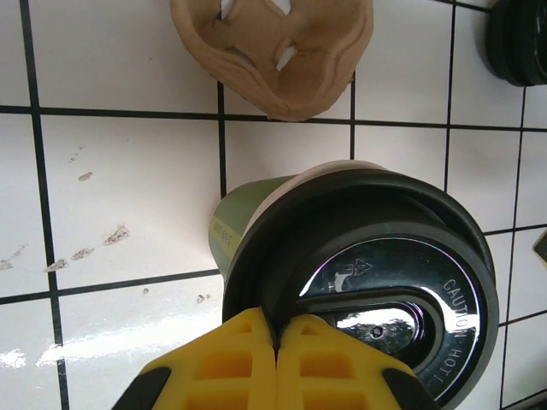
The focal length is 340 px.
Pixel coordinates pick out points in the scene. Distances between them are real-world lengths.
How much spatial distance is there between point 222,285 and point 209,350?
0.519 feet

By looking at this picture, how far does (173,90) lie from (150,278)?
115 mm

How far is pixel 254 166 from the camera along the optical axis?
226 millimetres

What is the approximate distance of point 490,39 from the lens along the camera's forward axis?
0.288 meters

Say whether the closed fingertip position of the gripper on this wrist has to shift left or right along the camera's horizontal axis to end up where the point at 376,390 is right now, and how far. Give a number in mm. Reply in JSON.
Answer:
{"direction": "right", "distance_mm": 17}

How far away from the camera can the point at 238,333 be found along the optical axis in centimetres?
7.8

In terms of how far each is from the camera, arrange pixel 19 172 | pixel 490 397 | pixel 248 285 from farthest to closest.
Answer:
pixel 490 397, pixel 19 172, pixel 248 285

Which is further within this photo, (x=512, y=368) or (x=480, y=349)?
(x=512, y=368)

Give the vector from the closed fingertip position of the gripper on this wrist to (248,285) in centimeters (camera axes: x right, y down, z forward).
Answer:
(-0.8, -1.2, 0.2)

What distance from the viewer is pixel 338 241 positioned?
82mm

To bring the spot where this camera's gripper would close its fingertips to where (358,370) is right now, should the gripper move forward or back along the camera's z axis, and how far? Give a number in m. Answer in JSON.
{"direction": "back", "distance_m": 0.030}

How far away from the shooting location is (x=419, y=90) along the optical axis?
27.2 cm

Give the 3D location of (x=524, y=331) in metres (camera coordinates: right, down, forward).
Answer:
(0.277, 0.137, 0.367)

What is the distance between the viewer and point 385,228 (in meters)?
0.084

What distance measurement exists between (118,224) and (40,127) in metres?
0.065

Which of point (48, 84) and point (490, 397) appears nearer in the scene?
point (48, 84)

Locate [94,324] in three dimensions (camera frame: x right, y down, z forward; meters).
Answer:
(-0.105, 0.069, 0.198)

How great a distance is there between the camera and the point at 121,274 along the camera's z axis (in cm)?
20.1

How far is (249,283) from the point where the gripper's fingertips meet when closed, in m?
0.015

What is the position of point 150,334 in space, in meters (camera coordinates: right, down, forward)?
(-0.076, 0.080, 0.211)

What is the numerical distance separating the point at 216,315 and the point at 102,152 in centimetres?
12.5

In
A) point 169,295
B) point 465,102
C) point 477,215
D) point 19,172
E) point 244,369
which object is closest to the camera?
point 244,369

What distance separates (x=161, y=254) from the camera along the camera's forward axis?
0.684 feet

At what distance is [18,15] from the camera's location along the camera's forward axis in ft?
0.552

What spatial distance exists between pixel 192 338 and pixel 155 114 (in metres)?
0.144

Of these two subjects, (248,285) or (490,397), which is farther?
(490,397)

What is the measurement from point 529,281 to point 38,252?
1.463 ft
